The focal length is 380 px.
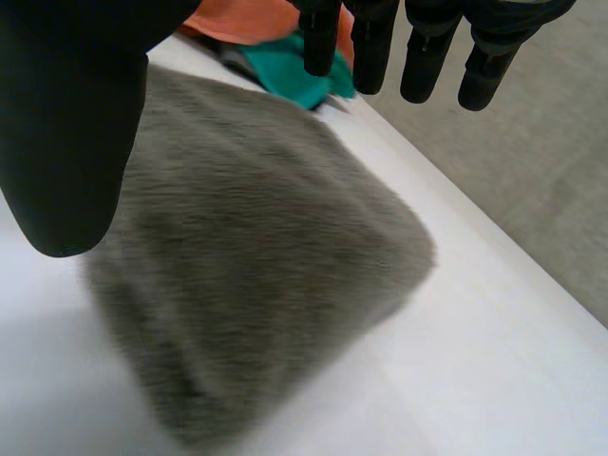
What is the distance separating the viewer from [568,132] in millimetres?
601

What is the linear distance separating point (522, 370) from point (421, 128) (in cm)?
57.9

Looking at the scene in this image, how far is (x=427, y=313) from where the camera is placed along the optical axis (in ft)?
0.942

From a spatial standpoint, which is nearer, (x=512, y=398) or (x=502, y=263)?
(x=512, y=398)

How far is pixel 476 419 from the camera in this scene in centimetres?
22.6

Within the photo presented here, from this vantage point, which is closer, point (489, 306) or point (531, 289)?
point (489, 306)

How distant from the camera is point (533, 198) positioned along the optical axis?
635 mm

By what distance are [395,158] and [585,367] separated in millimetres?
365

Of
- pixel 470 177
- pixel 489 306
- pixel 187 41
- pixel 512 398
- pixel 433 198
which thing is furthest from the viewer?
pixel 470 177

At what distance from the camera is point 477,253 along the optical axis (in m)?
0.471

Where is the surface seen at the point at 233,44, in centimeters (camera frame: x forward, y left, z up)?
(44.4, 8.0, 21.5)

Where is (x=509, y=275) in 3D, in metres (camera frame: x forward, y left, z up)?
(0.475, -0.267, -0.065)

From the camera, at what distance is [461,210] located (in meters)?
0.596

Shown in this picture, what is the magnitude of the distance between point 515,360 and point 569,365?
10.5cm

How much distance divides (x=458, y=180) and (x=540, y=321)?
37.0 centimetres

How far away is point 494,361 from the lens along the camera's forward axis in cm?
28.8

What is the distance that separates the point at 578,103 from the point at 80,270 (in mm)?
722

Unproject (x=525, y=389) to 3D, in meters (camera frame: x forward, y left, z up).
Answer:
(0.283, -0.172, -0.125)

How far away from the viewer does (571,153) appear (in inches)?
23.56

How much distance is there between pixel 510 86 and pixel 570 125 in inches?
4.85

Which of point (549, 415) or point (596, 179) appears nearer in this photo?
point (549, 415)

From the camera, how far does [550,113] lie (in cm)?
61.9

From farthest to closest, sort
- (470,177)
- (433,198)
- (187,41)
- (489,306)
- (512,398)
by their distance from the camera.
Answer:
(470,177) > (433,198) > (187,41) > (489,306) > (512,398)
